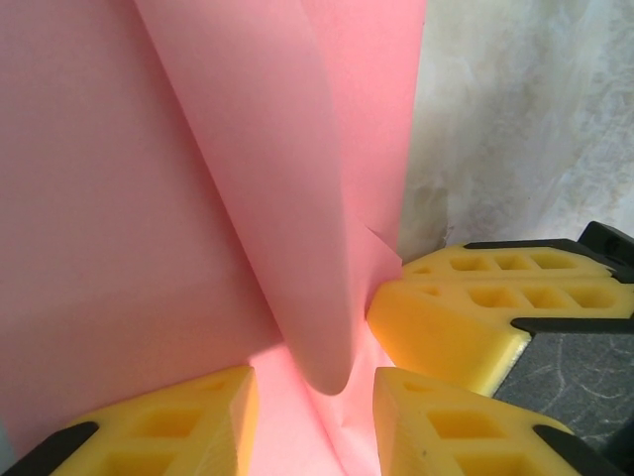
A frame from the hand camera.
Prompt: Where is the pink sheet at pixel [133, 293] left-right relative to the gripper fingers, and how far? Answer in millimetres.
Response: Probably 32 millimetres to the left.

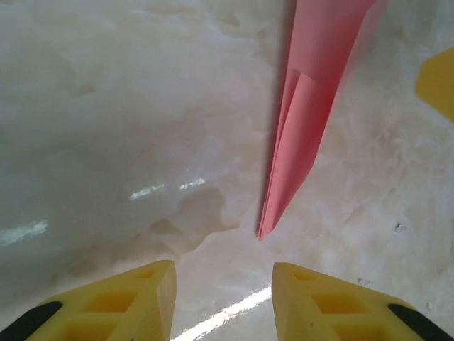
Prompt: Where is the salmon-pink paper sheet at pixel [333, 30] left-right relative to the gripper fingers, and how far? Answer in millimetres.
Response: Probably 73 millimetres to the right.

